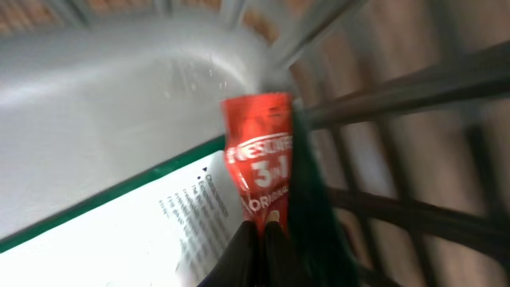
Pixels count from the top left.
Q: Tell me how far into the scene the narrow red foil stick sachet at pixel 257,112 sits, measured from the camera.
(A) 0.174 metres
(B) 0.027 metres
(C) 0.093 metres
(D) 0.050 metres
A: (C) 0.093 metres
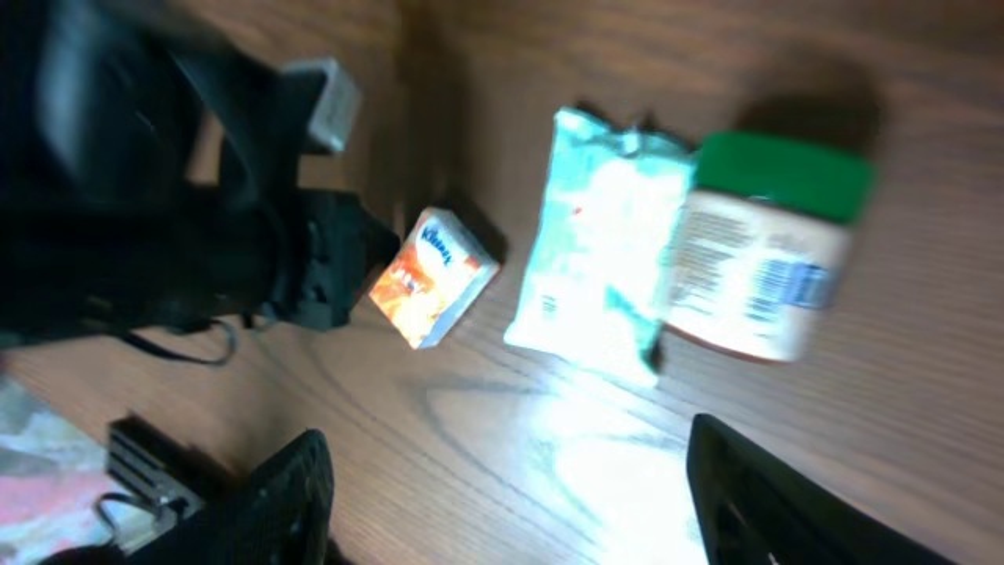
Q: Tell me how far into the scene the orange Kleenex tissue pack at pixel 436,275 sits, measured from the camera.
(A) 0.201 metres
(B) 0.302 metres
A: (B) 0.302 metres
